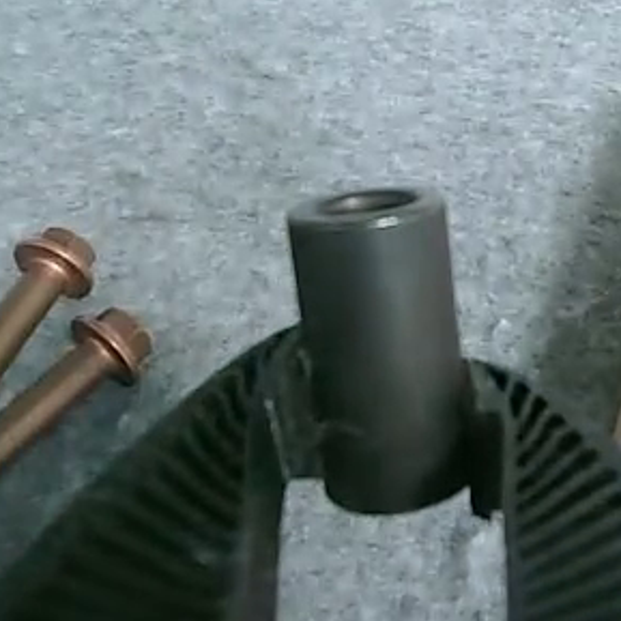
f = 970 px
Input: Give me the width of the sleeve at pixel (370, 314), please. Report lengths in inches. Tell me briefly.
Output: Something like 0.7 inches.
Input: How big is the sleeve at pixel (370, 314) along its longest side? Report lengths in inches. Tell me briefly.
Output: It's about 1.5 inches long.
